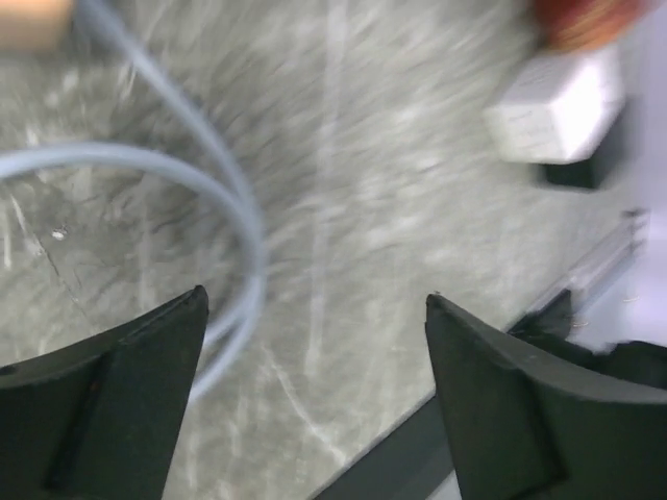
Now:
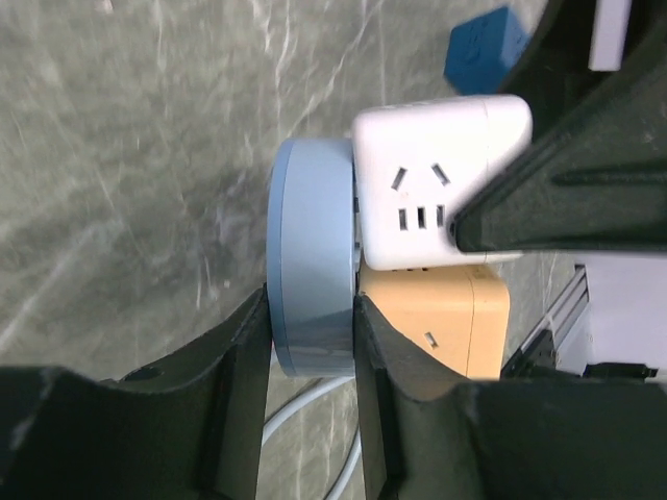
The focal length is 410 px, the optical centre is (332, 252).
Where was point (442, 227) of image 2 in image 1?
moved
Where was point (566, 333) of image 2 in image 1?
[592, 295]
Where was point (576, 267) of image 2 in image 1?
[625, 215]
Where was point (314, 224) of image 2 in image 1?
out of view
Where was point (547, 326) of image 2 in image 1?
[569, 286]
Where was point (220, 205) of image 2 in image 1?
[32, 120]
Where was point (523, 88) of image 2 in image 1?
moved
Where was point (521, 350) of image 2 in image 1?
[529, 313]
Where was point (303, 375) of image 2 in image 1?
moved
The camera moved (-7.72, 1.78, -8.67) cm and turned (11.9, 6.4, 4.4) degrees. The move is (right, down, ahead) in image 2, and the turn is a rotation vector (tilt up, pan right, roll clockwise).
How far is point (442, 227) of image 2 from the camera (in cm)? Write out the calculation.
In image 1: it moved, so can't triangulate
Depth by eye ≈ 13.7 cm
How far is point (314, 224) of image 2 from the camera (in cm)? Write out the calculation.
In image 1: out of view, so can't triangulate
Depth by eye ≈ 13.2 cm
